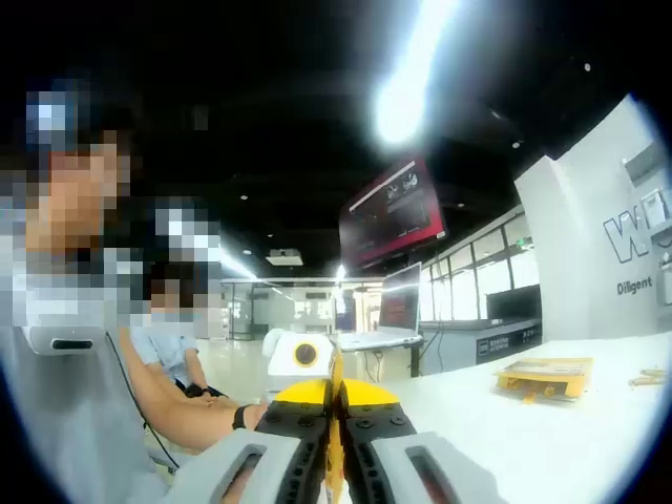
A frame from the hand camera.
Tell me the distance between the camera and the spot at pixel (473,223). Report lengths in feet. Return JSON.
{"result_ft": 12.3}
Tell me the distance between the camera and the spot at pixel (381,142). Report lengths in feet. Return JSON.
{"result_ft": 6.7}
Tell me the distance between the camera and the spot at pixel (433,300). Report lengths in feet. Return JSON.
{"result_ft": 16.4}
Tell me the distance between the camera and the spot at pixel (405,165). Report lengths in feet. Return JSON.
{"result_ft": 2.4}
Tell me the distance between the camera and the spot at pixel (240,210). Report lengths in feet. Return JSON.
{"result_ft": 9.6}
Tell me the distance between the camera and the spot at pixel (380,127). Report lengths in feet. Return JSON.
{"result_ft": 6.1}
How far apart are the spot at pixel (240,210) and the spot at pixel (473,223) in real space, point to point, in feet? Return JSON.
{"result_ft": 13.5}
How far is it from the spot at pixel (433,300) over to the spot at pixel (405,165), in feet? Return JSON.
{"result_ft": 15.9}
